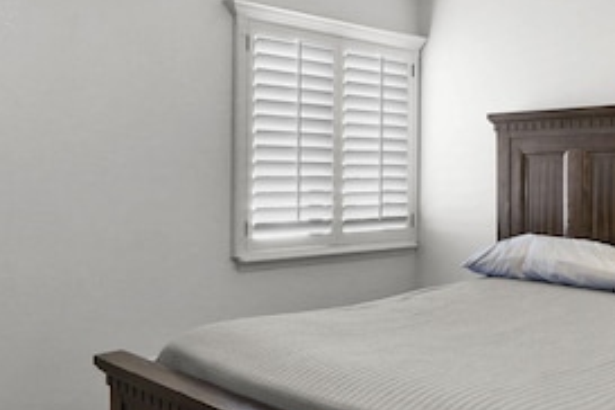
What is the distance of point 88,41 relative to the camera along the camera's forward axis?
317 centimetres

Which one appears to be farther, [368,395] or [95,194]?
[95,194]

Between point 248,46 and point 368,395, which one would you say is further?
point 248,46

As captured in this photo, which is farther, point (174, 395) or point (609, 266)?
point (609, 266)

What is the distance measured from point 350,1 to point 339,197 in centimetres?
107

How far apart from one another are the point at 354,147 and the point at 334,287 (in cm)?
77

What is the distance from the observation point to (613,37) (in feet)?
11.3

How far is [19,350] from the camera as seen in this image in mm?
3010

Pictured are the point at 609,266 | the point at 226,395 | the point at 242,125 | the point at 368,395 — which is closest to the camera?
the point at 368,395

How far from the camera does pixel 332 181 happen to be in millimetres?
3927

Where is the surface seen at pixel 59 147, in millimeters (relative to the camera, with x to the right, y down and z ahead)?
(-974, -225, 3100)

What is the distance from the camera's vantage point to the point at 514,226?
3780mm

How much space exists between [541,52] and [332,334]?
7.51ft

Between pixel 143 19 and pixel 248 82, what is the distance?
56 centimetres

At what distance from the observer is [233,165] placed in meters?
3.59

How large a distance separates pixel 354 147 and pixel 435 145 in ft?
1.87

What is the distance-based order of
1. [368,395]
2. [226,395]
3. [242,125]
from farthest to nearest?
[242,125] → [226,395] → [368,395]

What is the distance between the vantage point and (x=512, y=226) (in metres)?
3.79

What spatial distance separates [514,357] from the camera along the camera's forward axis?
73.7 inches

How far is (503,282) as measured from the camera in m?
3.23

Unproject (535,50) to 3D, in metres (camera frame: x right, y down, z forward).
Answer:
(1.21, -0.81, 3.79)

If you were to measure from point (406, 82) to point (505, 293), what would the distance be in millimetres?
1791

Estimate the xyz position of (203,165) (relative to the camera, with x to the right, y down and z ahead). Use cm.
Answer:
(-47, -18, 351)
